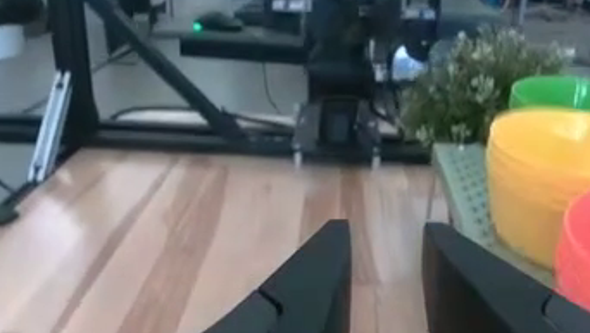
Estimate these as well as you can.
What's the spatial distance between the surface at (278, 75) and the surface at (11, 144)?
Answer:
I'd say 21.6 inches.
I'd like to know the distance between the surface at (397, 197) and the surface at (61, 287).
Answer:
That's roughly 15.1 inches.
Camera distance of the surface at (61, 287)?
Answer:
20.3 inches from the camera.
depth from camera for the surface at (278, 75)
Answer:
I'd estimate 47.2 inches.
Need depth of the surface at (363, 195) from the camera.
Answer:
Around 27.2 inches.
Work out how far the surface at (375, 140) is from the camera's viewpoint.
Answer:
It's about 31.3 inches away.
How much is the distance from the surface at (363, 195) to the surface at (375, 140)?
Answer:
~5.1 inches
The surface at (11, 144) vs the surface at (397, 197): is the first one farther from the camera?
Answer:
Yes
